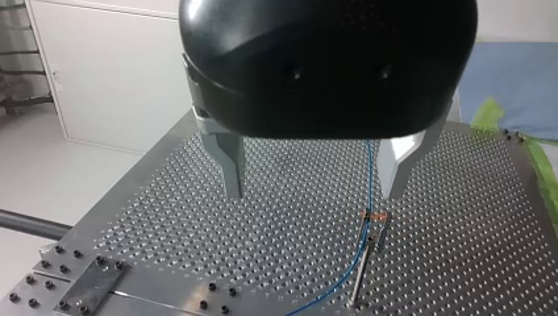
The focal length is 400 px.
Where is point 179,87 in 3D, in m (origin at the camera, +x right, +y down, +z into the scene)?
(-0.448, -0.358, 1.727)

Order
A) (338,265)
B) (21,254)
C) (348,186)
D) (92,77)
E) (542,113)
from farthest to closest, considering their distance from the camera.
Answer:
(92,77) → (21,254) → (542,113) → (348,186) → (338,265)

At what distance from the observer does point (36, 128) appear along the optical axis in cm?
213.8

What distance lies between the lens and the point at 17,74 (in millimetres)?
2115

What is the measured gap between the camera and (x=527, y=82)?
101.4 centimetres

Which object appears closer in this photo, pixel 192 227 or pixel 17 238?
pixel 192 227

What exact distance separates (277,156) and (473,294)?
0.45 metres

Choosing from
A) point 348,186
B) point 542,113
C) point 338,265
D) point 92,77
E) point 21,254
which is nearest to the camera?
point 338,265

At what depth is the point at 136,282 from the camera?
563 mm

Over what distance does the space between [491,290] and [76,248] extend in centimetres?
62.4

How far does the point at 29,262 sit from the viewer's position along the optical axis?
1465mm

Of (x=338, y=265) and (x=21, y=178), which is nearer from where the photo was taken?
(x=338, y=265)

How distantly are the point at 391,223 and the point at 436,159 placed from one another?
10.36 inches

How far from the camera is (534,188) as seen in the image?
0.82 m

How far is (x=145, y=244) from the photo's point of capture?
0.62 m

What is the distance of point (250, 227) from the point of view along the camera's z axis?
0.67m

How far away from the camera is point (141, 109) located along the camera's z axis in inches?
72.64

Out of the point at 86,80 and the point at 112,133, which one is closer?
the point at 86,80

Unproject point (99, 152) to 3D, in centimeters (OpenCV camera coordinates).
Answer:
(-92.1, -9.2, 200.7)

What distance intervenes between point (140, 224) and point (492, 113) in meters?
0.88

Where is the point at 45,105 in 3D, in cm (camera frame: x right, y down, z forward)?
(-138.5, -37.5, 233.5)

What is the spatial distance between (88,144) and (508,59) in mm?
1870

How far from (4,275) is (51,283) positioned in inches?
43.80
